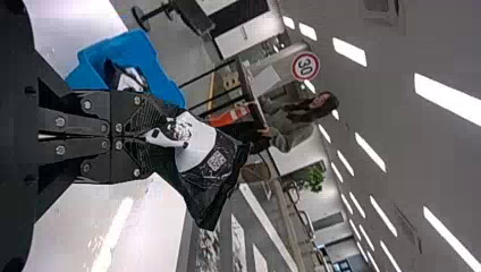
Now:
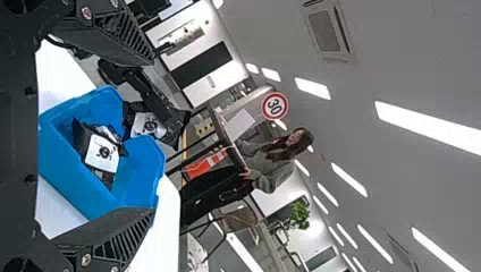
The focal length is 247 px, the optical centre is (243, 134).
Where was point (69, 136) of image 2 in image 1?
[102, 74]
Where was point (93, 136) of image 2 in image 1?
[122, 76]
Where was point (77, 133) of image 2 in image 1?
[109, 72]
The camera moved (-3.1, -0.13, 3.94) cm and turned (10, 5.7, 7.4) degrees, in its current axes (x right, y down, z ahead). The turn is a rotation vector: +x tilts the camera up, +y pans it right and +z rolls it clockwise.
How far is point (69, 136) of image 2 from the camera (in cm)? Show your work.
Same point in image 1: (102, 74)
Lens distortion: small
With the camera's turn undone = (102, 74) rotated by (-10, -5.7, -7.4) degrees = (67, 137)
Shift in x = 67 − 69 = -2 px, too small to triangulate
Estimated depth ≈ 42.9 cm
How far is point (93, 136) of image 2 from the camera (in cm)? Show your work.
Same point in image 1: (122, 76)
Lens distortion: small
With the camera's turn undone = (122, 76) rotated by (-10, -5.7, -7.4) degrees = (89, 136)
Shift in x = 89 − 93 = -4 px, too small to triangulate
Estimated depth ≈ 43.4 cm
